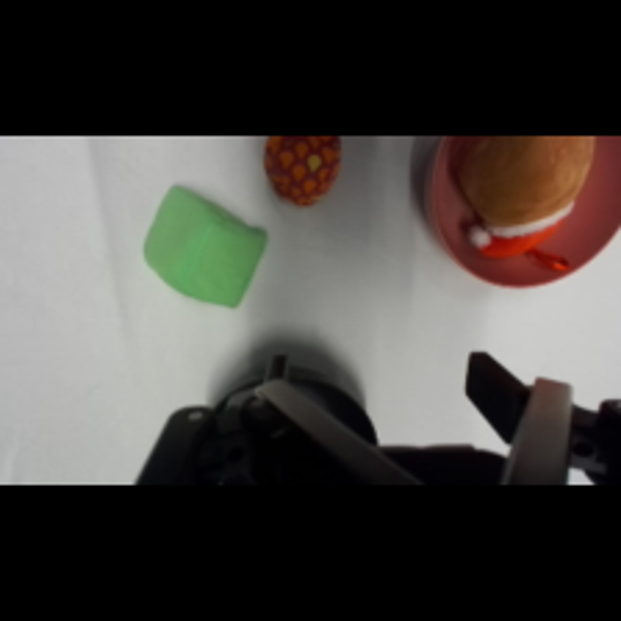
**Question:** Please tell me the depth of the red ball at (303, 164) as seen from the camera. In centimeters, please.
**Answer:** 26.3 cm

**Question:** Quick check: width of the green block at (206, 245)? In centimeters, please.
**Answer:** 10.1 cm

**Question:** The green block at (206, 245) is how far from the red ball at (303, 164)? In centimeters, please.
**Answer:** 10.4 cm

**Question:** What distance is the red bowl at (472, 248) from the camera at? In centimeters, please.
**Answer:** 32.6 cm

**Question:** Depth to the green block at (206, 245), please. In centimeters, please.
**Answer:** 28.5 cm

